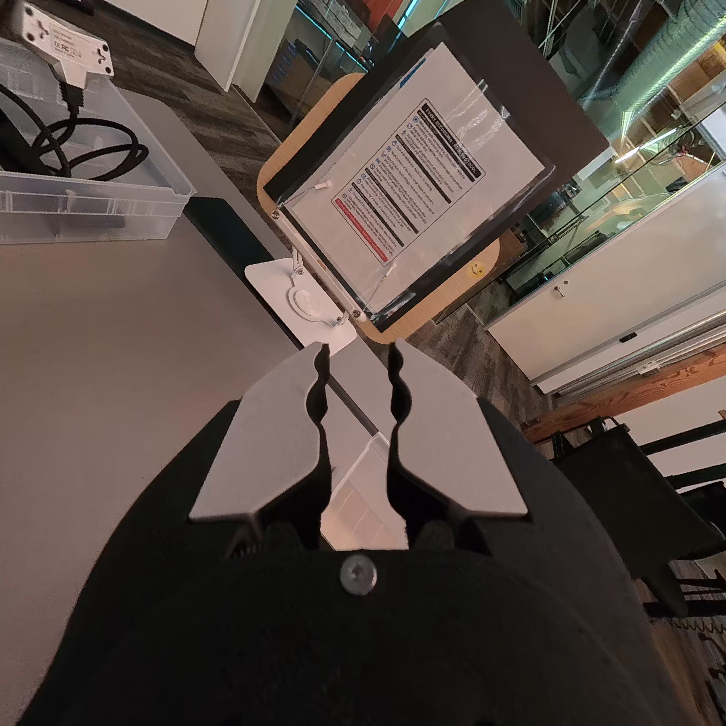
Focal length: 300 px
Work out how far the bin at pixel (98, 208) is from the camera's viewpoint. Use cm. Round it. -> approximately 36 cm
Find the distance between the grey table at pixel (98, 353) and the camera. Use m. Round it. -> approximately 0.34 m
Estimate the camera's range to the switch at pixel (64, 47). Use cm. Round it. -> approximately 37 cm
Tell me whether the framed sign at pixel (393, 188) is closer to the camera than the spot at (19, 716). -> no
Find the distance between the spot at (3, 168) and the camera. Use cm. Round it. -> approximately 33 cm
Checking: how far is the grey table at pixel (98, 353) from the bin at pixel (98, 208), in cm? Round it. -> approximately 17 cm
